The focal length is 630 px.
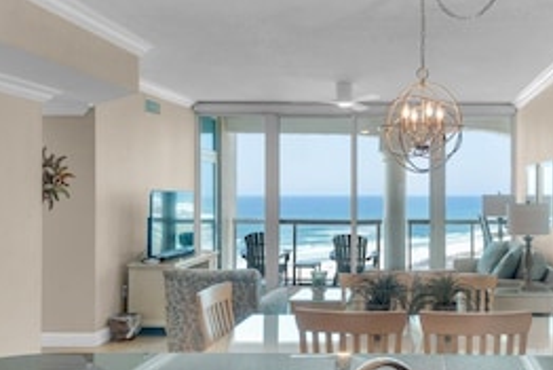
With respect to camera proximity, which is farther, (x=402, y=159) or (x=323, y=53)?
(x=323, y=53)

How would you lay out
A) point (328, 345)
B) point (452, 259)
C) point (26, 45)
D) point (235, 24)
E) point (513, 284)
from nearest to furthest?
point (328, 345)
point (26, 45)
point (235, 24)
point (513, 284)
point (452, 259)

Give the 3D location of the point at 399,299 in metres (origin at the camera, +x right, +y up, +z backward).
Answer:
(0.67, -0.61, -3.30)

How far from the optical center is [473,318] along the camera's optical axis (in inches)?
88.9

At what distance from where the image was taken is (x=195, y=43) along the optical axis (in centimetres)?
521

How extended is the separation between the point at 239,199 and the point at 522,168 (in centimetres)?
381

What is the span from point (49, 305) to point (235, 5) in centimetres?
375

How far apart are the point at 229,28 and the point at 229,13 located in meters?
0.37

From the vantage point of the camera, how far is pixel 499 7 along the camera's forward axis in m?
3.84

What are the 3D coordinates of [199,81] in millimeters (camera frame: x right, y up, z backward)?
(-747, 1068, -6875)

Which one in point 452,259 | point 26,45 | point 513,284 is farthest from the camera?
point 452,259

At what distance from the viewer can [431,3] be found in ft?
12.6

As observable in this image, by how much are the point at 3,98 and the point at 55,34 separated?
998mm

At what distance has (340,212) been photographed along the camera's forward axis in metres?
8.76

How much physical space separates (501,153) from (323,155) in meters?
2.41

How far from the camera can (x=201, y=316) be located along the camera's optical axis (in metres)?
2.87

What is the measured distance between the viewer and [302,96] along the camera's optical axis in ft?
25.0

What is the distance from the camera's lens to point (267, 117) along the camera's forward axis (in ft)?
27.3

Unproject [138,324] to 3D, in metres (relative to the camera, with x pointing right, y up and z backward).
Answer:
(-1.33, -1.41, -6.64)

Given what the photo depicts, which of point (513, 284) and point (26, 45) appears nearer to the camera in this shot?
point (26, 45)

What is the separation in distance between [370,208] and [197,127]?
2499 mm

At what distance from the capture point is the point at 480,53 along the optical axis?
510 cm
